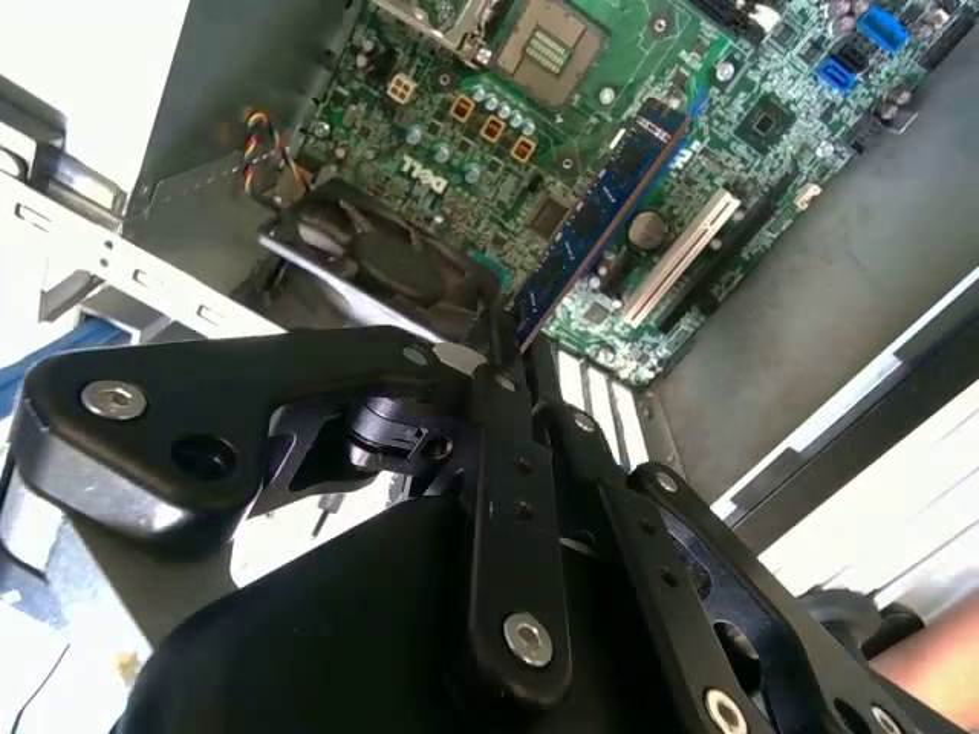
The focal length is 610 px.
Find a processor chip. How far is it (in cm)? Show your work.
Pixel: (552, 45)
Edge pixels: (514, 27), (583, 72)
Apparent span = √((583 − 514)² + (72 − 27)²) = 82 px
Real span ≈ 3.9 cm
Depth = focal length × real span / apparent span = 610 × 3.9 / 82 = 29.0 cm
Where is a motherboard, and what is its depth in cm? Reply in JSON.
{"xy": [728, 103], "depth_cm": 29.8}
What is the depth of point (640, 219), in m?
0.323
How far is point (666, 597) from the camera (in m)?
0.076
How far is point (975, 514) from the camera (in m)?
0.441
